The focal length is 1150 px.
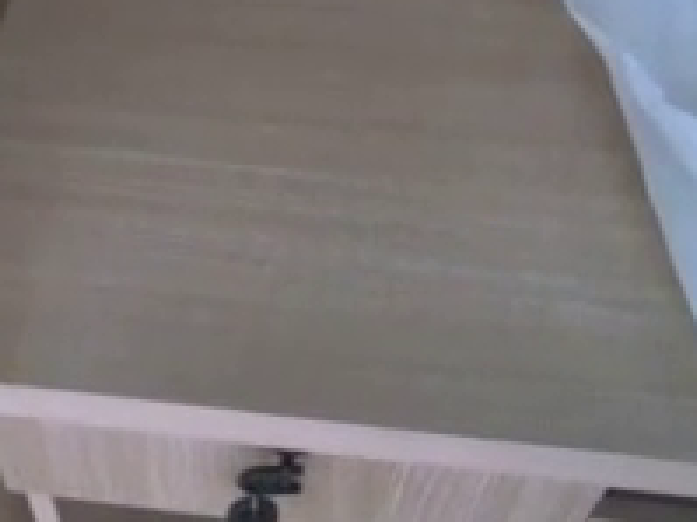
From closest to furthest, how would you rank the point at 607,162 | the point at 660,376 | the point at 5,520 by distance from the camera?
the point at 660,376
the point at 607,162
the point at 5,520

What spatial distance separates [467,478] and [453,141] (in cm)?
15.1

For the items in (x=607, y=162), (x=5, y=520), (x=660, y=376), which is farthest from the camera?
(x=5, y=520)

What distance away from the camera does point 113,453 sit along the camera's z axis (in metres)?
0.507

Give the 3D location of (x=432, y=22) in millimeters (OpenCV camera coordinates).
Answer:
(39, -116, 588)

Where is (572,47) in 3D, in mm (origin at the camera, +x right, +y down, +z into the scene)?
(105, -102, 587)

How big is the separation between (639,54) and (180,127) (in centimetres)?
20.6

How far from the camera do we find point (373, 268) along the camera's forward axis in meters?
0.495

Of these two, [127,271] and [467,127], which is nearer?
[127,271]

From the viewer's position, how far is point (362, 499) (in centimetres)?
53.7

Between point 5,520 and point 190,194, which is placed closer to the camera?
point 190,194

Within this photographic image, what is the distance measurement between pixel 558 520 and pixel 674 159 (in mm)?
170

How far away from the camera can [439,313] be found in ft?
1.592

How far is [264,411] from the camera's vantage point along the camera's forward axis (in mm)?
448

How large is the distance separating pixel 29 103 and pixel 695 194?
0.291 metres

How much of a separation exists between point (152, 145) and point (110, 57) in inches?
2.37

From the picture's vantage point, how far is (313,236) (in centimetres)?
50.1

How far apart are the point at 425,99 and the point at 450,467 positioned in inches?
6.79

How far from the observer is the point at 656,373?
1.572ft

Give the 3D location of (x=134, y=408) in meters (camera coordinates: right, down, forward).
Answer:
(-0.085, 0.058, 0.447)

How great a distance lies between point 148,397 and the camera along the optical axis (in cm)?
44.6

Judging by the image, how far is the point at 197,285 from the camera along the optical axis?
1.573ft
